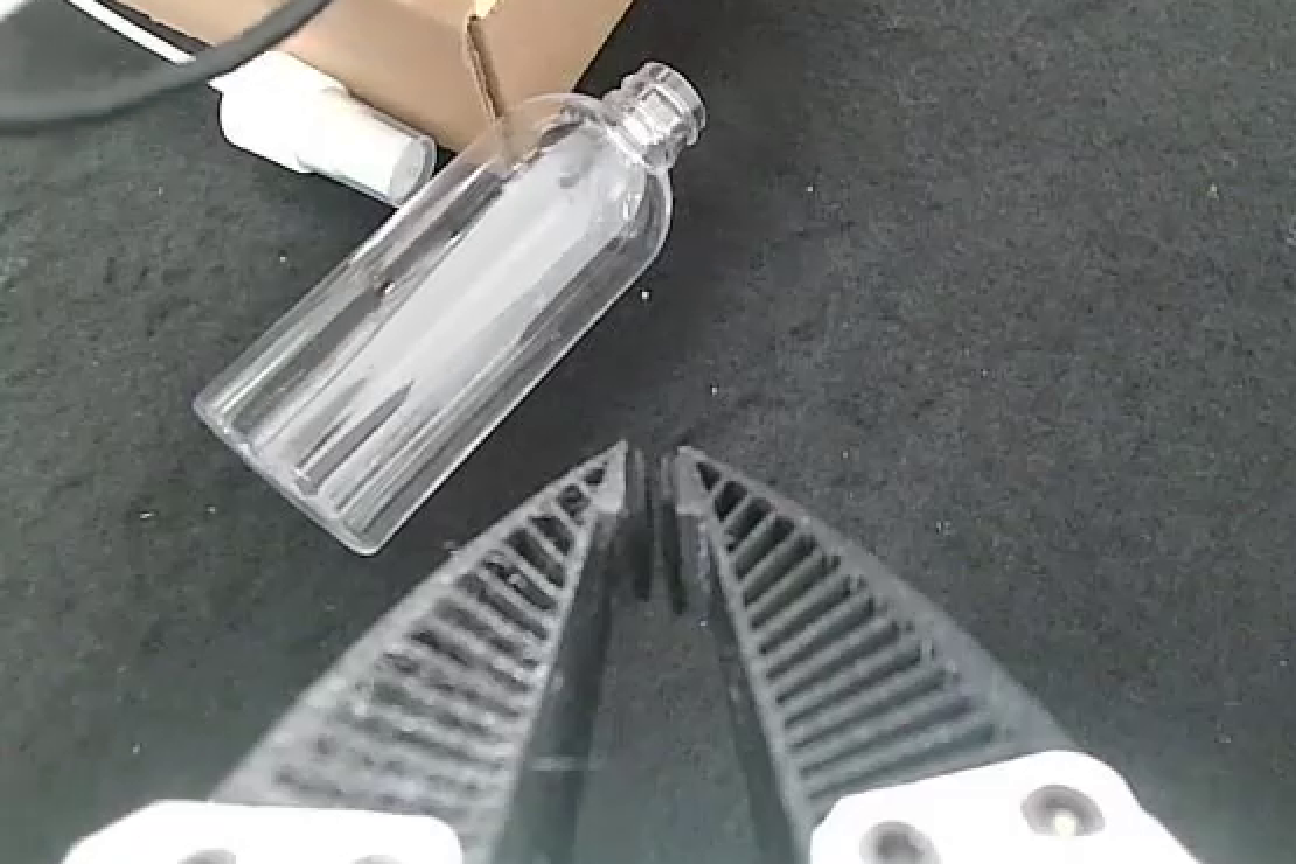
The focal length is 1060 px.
**Question:** To pick up the uncapped bottle, how wide is it across?
**Answer:** Approx. 3.8 cm

**Question:** Need to know how long the uncapped bottle is before moving on.
**Answer:** Approx. 10.1 cm

